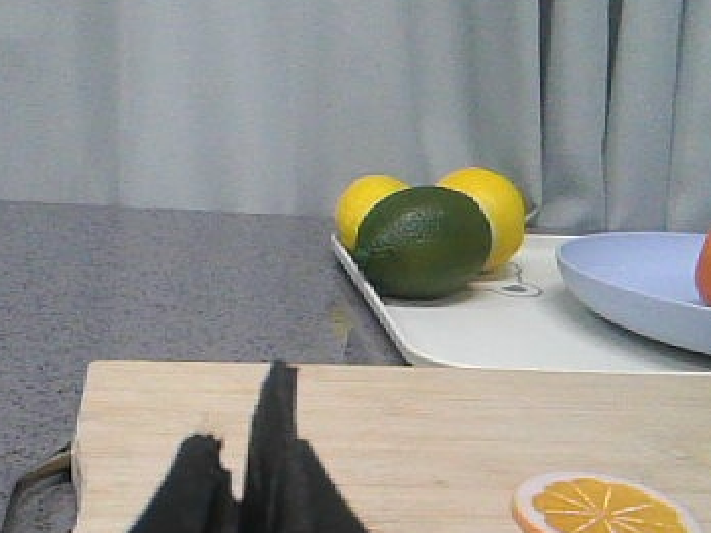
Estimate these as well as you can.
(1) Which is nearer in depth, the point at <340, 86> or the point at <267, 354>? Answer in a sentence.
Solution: Of the point at <340, 86> and the point at <267, 354>, the lower depth value goes to the point at <267, 354>.
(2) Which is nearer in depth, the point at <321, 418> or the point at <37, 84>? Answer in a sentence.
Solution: Of the point at <321, 418> and the point at <37, 84>, the lower depth value goes to the point at <321, 418>.
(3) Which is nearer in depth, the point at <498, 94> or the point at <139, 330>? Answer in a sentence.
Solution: Of the point at <498, 94> and the point at <139, 330>, the lower depth value goes to the point at <139, 330>.
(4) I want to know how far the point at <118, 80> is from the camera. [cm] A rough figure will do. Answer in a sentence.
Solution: From the lens, the point at <118, 80> is about 74 centimeters away.
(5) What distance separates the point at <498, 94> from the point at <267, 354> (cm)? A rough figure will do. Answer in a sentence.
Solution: The point at <498, 94> and the point at <267, 354> sit about 38 centimeters from each other.
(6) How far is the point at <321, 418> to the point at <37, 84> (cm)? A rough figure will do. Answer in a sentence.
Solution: The vector from the point at <321, 418> to the point at <37, 84> has a length of 46 centimeters.
